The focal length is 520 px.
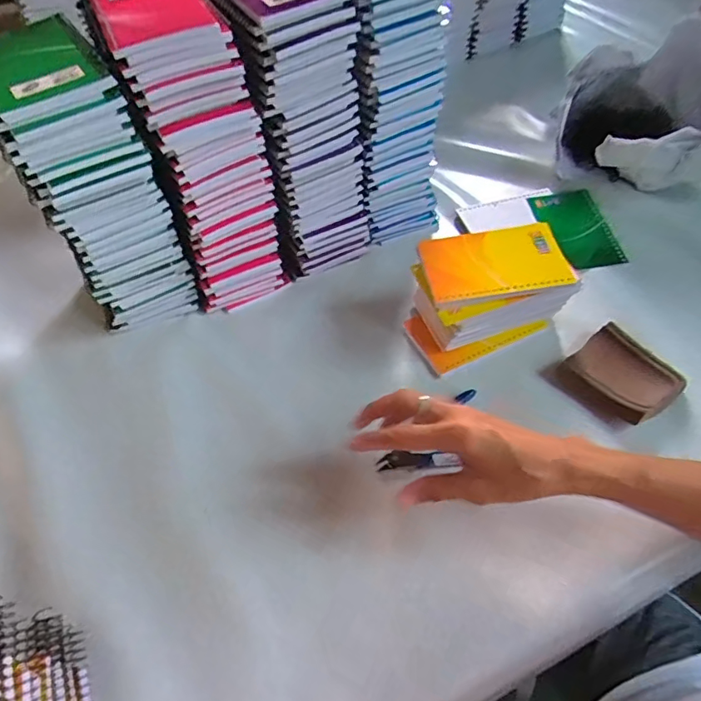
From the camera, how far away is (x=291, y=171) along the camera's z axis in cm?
51.4

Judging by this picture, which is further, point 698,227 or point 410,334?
point 698,227

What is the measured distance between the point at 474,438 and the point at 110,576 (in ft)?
1.027

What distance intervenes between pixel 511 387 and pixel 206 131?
0.364 meters

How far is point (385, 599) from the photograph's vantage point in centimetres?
39.8

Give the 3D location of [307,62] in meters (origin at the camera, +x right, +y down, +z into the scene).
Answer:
(-0.037, -0.247, 0.443)

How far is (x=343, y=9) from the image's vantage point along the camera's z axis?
1.393 feet

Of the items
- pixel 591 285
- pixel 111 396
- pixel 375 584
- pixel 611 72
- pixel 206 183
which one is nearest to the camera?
pixel 375 584

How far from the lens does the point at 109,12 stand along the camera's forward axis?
0.425 metres

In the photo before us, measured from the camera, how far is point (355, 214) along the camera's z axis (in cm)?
59.8

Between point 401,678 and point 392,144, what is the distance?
0.496 metres

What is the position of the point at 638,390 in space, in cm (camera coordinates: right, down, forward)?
(26.6, 3.7, 47.9)

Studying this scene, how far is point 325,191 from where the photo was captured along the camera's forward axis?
55.1 centimetres

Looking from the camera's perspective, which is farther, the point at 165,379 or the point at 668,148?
the point at 668,148

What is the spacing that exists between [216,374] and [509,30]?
82.8 cm

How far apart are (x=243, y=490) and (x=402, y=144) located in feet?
1.301

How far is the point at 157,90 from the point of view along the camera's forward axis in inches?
15.90

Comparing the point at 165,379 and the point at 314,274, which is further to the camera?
the point at 314,274

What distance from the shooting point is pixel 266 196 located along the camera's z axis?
518mm

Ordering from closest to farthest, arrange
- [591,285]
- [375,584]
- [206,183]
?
1. [375,584]
2. [206,183]
3. [591,285]

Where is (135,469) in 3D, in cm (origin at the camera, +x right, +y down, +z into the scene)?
(-19.7, 10.9, 47.5)

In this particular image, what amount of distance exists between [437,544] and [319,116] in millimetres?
393

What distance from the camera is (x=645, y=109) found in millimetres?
724
